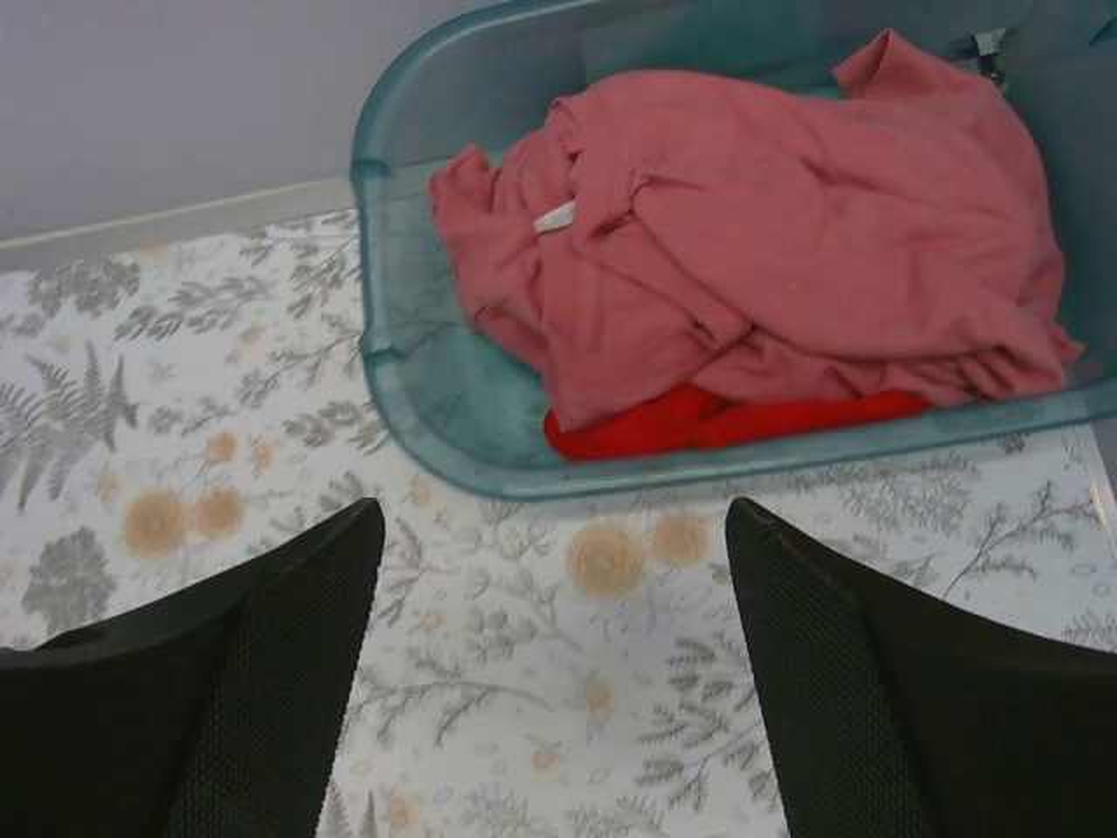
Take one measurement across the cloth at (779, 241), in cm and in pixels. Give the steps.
Physical size ≈ 28.8 cm
Endpoints: (457, 291), (1045, 200)
Size in the image = sqrt((1045 - 457)^2 + (291 - 200)^2) = 595 px
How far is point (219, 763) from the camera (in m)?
0.082
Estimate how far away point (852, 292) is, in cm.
29.2
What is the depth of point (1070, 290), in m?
0.331
